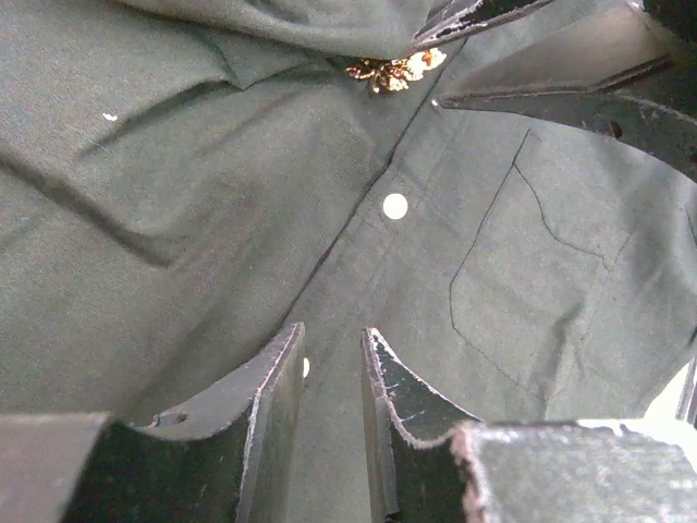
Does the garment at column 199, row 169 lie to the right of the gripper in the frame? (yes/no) No
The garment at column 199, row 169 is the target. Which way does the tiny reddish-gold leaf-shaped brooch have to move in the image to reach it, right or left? left
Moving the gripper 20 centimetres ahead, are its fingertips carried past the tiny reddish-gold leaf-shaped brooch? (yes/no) Yes
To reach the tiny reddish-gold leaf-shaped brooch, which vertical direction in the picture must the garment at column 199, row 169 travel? up
